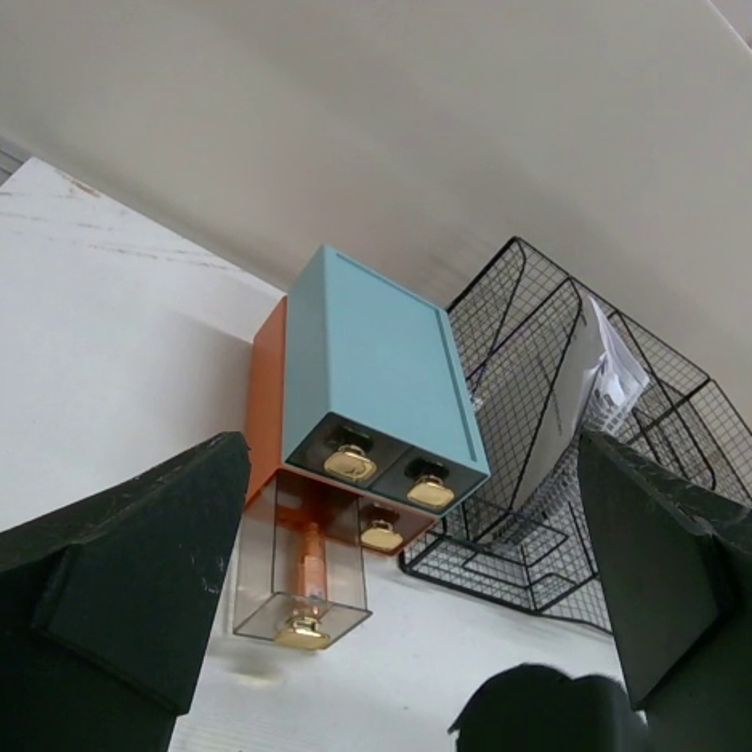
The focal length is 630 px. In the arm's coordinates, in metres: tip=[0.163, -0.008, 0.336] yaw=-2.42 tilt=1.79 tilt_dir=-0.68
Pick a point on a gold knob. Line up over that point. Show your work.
Gold knob: pixel (430, 491)
Going straight down, the gripper lands: below the picture
Gap right in the picture: about 0.173 m
Gap up in the picture: about 0.254 m
Picture right, in the arm's axes = (cos(yaw), sin(yaw)) = (cos(-2.42), sin(-2.42)) = (-0.751, -0.661)
Picture up, in the arm's axes = (-sin(yaw), cos(yaw)) = (0.661, -0.751)
Move = gap right * picture right + gap up * picture up = 0.173 * (-0.751, -0.661) + 0.254 * (0.661, -0.751) = (0.038, -0.305) m
Goal = tip + move = (0.163, -0.008) + (0.038, -0.305) = (0.201, -0.313) m
Length of the move = sqrt(0.038^2 + (-0.305)^2) = 0.307 m
Lined up already (within 0.02 m)? 0.307 >= 0.02, so no
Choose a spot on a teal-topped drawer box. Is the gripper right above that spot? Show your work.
Teal-topped drawer box: pixel (380, 416)
Going straight down, the gripper lands: below the picture
Gap right in the picture: about 0.101 m
Gap up in the picture: about 0.269 m
Picture right, in the arm's axes = (cos(yaw), sin(yaw)) = (cos(-2.42), sin(-2.42)) = (-0.751, -0.661)
Picture up, in the arm's axes = (-sin(yaw), cos(yaw)) = (0.661, -0.751)
Move = gap right * picture right + gap up * picture up = 0.101 * (-0.751, -0.661) + 0.269 * (0.661, -0.751) = (0.102, -0.269) m
Goal = tip + move = (0.163, -0.008) + (0.102, -0.269) = (0.265, -0.277) m
Length of the move = sqrt(0.102^2 + (-0.269)^2) = 0.288 m
Lined up (within 0.02 m)? 0.288 >= 0.02, so no
